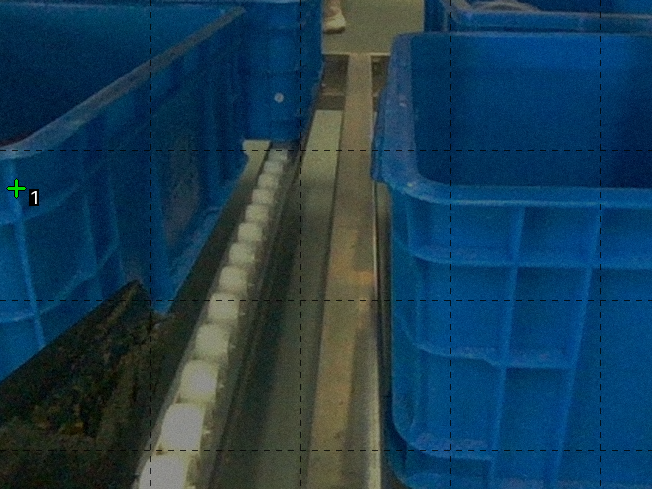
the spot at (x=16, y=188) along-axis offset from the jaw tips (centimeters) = 13.2
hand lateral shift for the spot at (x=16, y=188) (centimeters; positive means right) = -14.7
